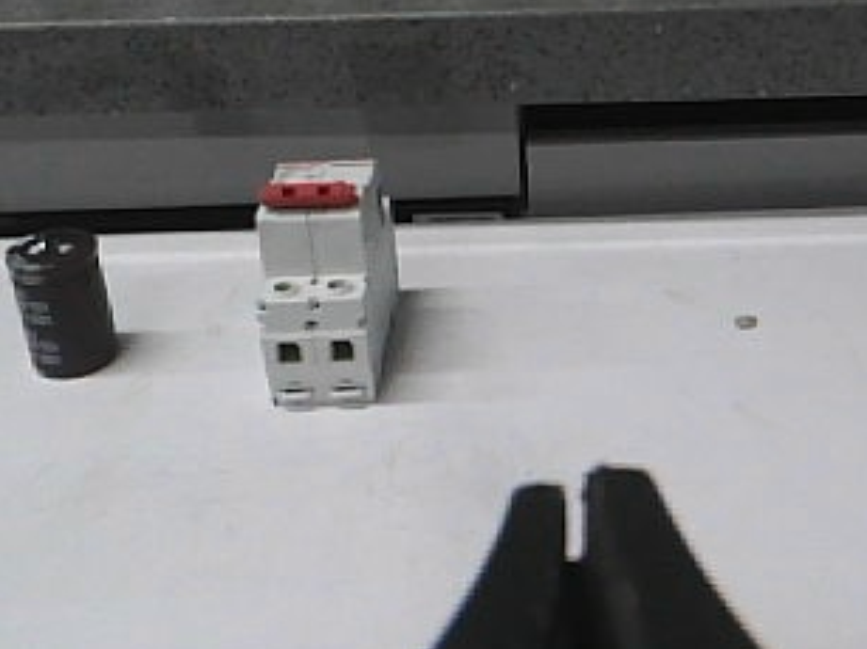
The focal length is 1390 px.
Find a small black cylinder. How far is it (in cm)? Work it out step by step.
Position in the image: (63, 306)
Opposite edges: (45, 231), (81, 373)
Size in the image = √((81 − 45)² + (373 − 231)²) = 146 px
Actual size ≈ 5.2 cm
Depth = focal length × actual size ÷ size in the image = 1390 × 5.2 ÷ 146 = 49.5 cm
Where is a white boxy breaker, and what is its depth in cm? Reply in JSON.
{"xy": [320, 221], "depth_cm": 45.8}
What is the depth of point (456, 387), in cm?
48.0
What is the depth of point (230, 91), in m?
0.553
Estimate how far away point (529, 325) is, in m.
0.518
